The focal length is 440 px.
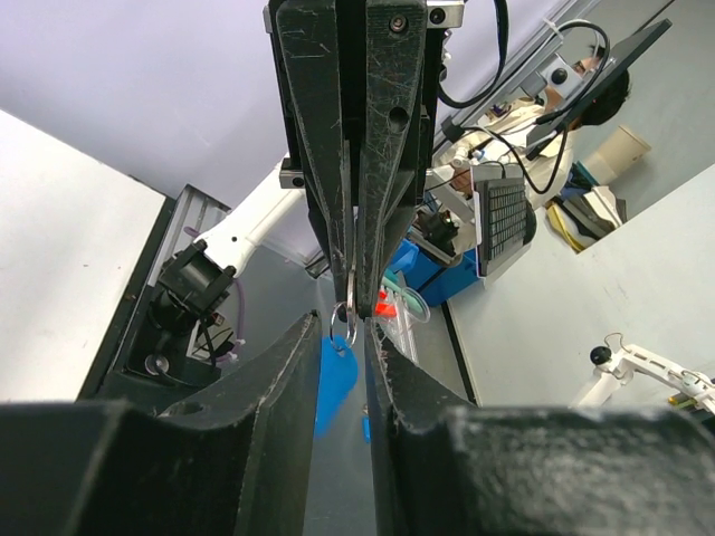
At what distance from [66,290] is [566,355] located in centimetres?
228.1

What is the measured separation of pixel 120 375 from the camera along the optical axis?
0.524 metres

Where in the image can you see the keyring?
[344, 326]

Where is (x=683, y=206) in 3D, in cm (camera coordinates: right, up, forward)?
(162.1, 33.1, 214.5)

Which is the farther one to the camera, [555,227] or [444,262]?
[555,227]

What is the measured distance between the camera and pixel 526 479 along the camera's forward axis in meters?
0.031

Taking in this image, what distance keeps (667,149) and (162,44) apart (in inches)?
114.18

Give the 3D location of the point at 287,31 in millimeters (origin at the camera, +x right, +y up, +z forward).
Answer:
(-25, 89, 160)

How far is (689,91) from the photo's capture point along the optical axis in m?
2.627

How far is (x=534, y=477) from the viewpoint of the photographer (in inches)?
1.21

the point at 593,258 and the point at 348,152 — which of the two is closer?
the point at 348,152

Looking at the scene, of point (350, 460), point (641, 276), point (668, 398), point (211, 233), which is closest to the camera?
point (211, 233)

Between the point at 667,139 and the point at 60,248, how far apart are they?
3.127 metres

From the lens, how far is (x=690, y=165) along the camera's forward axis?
2415 millimetres

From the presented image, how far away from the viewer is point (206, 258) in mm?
525

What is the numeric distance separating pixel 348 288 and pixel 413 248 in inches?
39.10

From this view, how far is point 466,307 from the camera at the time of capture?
293.0 cm

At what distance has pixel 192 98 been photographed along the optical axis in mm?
697
